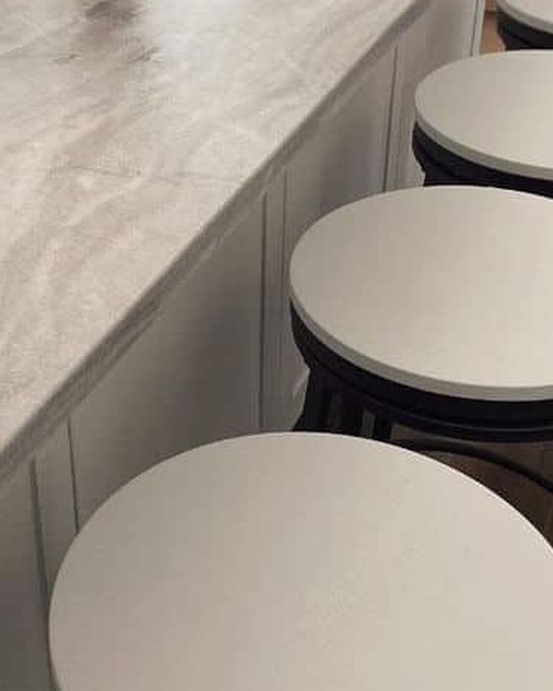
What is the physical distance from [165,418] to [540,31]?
1.00 meters

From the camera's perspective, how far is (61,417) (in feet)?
2.58

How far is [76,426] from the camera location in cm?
123

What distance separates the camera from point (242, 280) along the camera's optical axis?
1.58m

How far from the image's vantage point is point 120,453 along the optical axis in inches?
53.0

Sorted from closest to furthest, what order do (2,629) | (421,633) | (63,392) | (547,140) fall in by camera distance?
(63,392) → (421,633) → (2,629) → (547,140)

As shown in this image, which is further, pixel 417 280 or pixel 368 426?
pixel 368 426

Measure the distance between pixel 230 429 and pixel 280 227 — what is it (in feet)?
0.89

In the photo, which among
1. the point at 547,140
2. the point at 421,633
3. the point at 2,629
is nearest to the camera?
the point at 421,633

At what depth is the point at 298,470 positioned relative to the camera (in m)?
1.08

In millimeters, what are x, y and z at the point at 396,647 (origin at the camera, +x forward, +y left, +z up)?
(928, -84, -214)

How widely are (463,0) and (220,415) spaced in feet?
3.69

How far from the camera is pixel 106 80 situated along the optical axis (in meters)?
1.16

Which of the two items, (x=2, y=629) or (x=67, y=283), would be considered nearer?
(x=67, y=283)

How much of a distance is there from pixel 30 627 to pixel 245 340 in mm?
521

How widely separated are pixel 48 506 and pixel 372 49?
543 mm

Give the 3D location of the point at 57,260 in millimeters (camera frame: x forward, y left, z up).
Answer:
(890, 155, 60)

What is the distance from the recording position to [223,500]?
105 centimetres

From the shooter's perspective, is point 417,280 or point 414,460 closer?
point 414,460

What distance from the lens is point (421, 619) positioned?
0.95 meters

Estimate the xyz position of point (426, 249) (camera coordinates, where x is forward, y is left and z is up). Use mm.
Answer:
(1391, -162, 104)

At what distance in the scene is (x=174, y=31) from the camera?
1.27 m

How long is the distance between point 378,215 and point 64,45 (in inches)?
16.5
